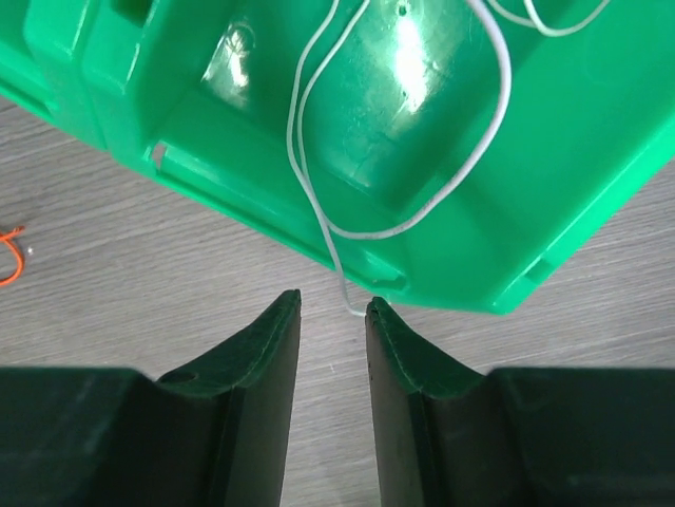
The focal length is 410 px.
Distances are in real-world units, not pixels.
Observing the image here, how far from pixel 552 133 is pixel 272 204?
89mm

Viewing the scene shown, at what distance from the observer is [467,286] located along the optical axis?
0.128 m

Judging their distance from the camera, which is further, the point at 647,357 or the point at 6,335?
the point at 647,357

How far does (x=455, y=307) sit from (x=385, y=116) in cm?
8.1

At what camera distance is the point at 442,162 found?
175 millimetres

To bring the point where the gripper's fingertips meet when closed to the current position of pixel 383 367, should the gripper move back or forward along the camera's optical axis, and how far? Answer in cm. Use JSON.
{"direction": "back", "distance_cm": 6.2}

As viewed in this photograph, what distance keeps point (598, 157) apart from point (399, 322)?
6.7cm

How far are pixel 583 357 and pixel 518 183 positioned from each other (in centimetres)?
17.6

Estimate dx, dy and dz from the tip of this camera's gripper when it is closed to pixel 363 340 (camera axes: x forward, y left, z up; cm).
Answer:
(8.1, -1.6, -3.1)

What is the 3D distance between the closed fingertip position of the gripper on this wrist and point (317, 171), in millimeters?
56

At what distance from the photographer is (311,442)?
0.275 m

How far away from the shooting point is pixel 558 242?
110 millimetres

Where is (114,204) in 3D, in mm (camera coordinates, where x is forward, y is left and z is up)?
(180, 99, 21)

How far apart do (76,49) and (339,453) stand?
0.275 m

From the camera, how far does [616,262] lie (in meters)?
0.213

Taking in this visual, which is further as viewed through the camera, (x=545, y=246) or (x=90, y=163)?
(x=90, y=163)

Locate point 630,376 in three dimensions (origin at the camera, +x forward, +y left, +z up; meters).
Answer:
(0.035, -0.025, -0.010)

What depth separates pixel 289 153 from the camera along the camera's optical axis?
0.530ft

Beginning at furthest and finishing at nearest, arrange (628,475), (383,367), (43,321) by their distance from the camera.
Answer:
(43,321), (383,367), (628,475)

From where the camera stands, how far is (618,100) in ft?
0.349

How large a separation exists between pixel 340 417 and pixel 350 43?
214 millimetres

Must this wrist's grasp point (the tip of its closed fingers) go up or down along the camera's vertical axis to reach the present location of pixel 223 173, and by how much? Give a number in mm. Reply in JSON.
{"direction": "up", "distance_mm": 43}

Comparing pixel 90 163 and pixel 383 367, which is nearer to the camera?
pixel 383 367

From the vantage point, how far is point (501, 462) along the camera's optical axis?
0.034m

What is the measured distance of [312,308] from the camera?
21.7 centimetres

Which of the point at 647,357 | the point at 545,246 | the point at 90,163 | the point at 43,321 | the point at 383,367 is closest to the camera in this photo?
the point at 383,367

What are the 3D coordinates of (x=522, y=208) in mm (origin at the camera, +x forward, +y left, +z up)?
(120, -54, 13)
